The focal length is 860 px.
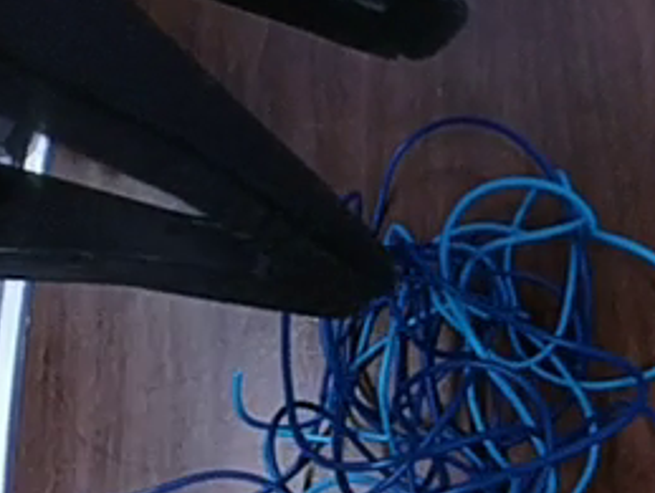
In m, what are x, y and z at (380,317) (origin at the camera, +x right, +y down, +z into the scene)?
(0.015, 0.020, 0.246)

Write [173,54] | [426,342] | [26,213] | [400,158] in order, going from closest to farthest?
[173,54] < [26,213] < [426,342] < [400,158]

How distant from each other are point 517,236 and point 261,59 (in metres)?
0.113

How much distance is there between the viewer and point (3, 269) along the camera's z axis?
11.7cm

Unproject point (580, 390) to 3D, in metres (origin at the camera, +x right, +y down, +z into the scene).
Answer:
(0.066, 0.039, 0.219)

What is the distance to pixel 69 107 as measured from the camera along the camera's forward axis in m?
0.085

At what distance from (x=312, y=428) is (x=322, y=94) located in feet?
0.353

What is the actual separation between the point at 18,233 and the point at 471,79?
179mm

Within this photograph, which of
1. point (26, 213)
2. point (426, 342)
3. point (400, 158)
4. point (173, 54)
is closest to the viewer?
point (173, 54)

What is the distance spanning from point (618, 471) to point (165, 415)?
13.6 cm

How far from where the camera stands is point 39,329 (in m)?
0.290

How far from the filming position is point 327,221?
0.107 metres

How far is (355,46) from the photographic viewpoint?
0.517 ft

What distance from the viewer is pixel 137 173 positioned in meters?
0.098

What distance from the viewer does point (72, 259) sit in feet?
0.380

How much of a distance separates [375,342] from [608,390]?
66 millimetres

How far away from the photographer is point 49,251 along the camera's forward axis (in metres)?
0.114

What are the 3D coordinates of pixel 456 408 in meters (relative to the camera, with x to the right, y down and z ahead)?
(0.034, 0.044, 0.228)

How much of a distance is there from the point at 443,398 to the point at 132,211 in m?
0.135

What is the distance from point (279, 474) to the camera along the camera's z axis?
24.3cm

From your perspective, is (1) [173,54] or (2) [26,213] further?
(2) [26,213]

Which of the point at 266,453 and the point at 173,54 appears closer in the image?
the point at 173,54
